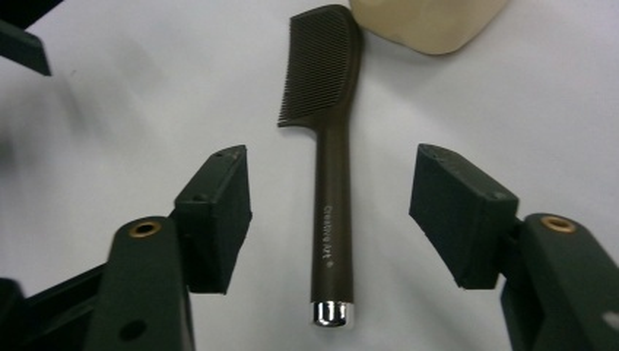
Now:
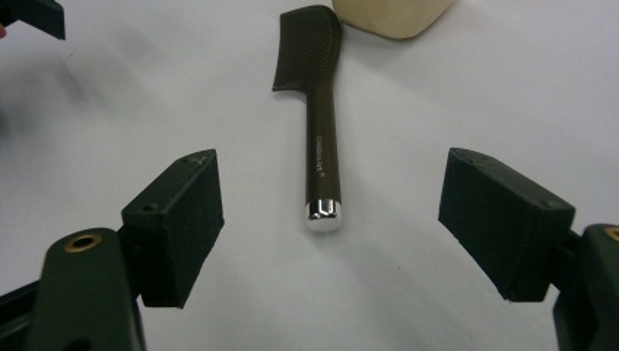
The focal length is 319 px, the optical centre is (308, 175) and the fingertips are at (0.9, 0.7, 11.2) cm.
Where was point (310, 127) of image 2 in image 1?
[319, 178]
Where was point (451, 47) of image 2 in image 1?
[505, 64]
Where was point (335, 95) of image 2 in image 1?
[350, 132]
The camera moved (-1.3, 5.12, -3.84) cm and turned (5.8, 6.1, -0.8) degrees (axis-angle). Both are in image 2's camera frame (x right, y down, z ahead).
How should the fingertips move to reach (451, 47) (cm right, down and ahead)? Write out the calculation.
Match in image 1: (505, 64)
Lens distortion: small
With the camera's turn undone = (505, 64) rotated by (-5.8, -6.1, 0.8) degrees = (457, 106)
Shift in y = 106 - 47 = 59 px
Pixels from centre = 106 - 175 = -69 px
Depth = (focal length * move down - pixels from centre * move ahead) / shift = (319 * 5.12 - (-69) * (-3.84)) / 59 = (1633.28 - 264.96) / 59 = 1368.32 / 59 = 23.2 cm
Right of the camera = (x - centre x) * depth / focal length = (451 - 308) * 23.2 / 319 = 10.4 cm
Down from the camera = (y - centre y) * depth / focal length = (47 - 175) * 23.2 / 319 = -9.3 cm
From the fingertips = (right, down, depth) - fingertips = (10.4, -9.3, 23.2) - (0.9, 0.7, 11.2) = (9.5, -10.0, 12.0) cm
Between the fingers? no
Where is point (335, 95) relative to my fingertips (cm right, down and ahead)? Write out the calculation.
Match in image 1: (350, 132)
Lens distortion: small
With the camera's turn undone = (350, 132) rotated by (-5.8, -6.1, 0.8) degrees = (316, 165)
Shift in y = 165 - 95 = 70 px
Pixels from centre = 165 - 175 = -10 px
Depth = (focal length * move down - pixels from centre * move ahead) / shift = (319 * 5.12 - (-10) * (-3.84)) / 70 = (1633.28 - 38.4) / 70 = 1594.88 / 70 = 22.8 cm
Right of the camera = (x - centre x) * depth / focal length = (335 - 308) * 22.8 / 319 = 1.9 cm
Down from the camera = (y - centre y) * depth / focal length = (95 - 175) * 22.8 / 319 = -5.7 cm
From the fingertips = (right, down, depth) - fingertips = (1.9, -5.7, 22.8) - (0.9, 0.7, 11.2) = (1.0, -6.4, 11.6) cm
Between the fingers? no
